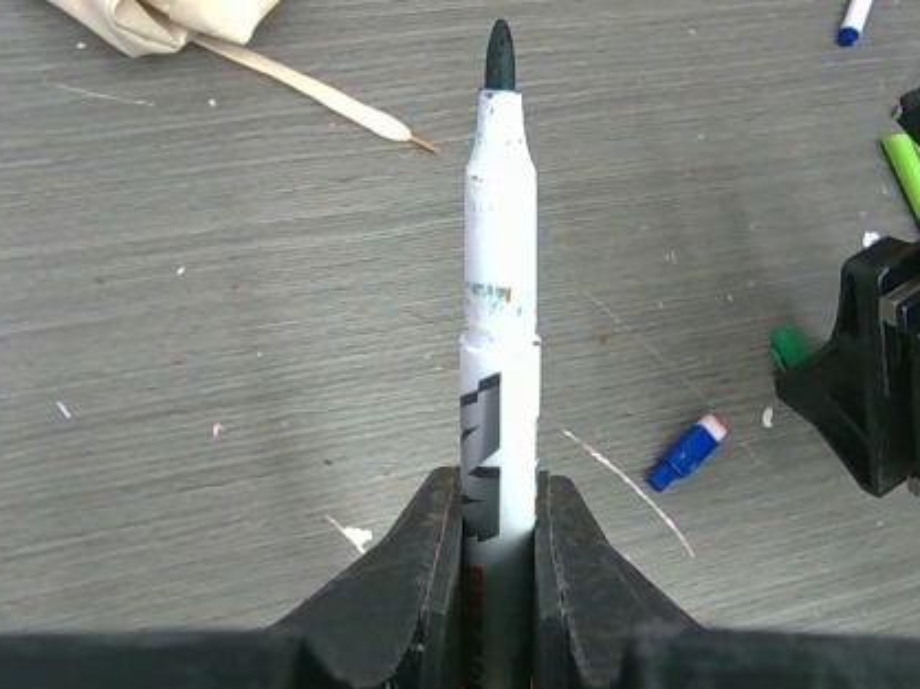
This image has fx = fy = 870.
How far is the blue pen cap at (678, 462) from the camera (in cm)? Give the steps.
Actual size ~ 4.1 cm
Opposite edges: (653, 488), (720, 421)
Size in the image = sqrt((720 - 653)**2 + (488 - 421)**2) = 95 px
Distance from the camera = focal length * actual size / size in the image = 870 * 4.1 / 95 = 37.5 cm
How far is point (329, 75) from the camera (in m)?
0.368
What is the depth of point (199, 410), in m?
0.337
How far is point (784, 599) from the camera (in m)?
0.380
